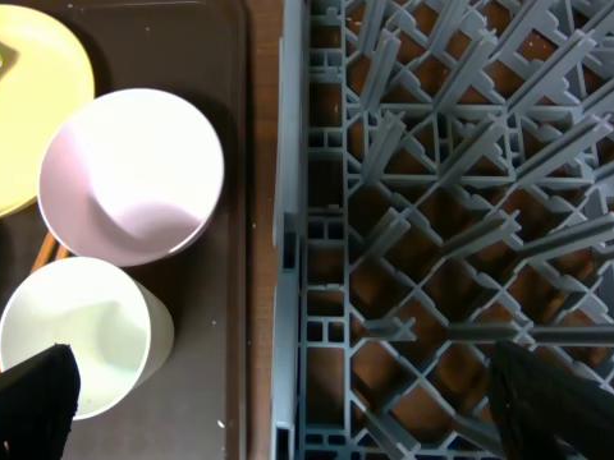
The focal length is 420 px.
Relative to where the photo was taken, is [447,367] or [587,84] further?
[587,84]

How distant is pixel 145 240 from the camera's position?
27.8 cm

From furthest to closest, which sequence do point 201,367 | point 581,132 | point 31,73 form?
point 31,73
point 201,367
point 581,132

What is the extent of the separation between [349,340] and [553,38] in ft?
0.890

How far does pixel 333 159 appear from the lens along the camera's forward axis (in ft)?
0.972

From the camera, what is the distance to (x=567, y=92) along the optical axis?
309 millimetres

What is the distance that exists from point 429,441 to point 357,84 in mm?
247

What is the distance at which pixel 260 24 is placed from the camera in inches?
13.15

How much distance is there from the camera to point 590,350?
0.890ft

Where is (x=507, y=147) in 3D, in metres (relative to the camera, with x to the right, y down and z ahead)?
(0.137, -0.057, 0.295)

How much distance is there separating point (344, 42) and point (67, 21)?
9.05 inches

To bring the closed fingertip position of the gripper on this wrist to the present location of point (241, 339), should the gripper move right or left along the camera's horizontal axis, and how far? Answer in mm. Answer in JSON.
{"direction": "left", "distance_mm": 35}

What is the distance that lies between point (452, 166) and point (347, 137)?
0.074 m

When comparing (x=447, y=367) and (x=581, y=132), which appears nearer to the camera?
(x=581, y=132)

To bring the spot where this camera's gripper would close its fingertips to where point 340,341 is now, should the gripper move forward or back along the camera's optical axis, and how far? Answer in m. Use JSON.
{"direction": "forward", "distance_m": 0.173}

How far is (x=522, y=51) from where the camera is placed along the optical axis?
327 mm

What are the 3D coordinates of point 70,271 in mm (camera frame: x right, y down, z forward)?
(-120, 21, 202)

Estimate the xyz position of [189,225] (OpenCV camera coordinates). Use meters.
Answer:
(-0.081, -0.003, 0.280)

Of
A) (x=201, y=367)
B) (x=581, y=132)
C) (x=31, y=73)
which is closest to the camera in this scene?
(x=581, y=132)

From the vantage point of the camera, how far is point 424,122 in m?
0.301

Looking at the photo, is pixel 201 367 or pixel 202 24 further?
pixel 202 24

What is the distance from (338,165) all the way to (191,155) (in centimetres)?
10.3

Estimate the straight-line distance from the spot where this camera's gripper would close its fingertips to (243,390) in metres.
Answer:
0.181

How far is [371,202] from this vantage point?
292 millimetres

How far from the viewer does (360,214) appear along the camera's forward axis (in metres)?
0.289

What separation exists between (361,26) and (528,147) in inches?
5.82

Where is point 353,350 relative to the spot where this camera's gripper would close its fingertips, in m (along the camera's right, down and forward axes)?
(0.037, 0.042, 0.171)
